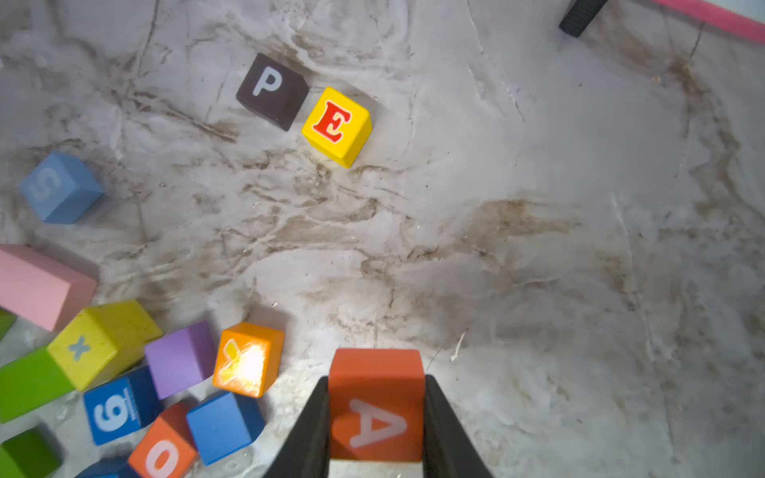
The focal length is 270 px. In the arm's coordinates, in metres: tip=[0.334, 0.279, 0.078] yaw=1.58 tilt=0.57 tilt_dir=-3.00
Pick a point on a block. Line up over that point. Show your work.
Block: at (375, 384)
Where the gripper would land: (379, 390)
Gap right in the picture ≈ 0.000 m
Gap up in the picture ≈ 0.008 m
Picture right, in the arm's axes = (cos(yaw), sin(yaw)) = (cos(1.58), sin(1.58)) = (-0.009, 1.000)
Picture up, in the arm's axes = (-sin(yaw), cos(yaw)) = (-1.000, -0.009)
Move = gap right · picture right + gap up · picture up = 0.000 · (-0.009, 1.000) + 0.008 · (-1.000, -0.009) = (-0.008, 0.000) m
Target = tip + move = (0.334, 0.279) + (-0.008, 0.000) = (0.326, 0.279) m
Distance to move = √((-0.008)² + 0.000²) = 0.008 m
Lined up before the move (within 0.02 m)? 0.008 < 0.02, so yes
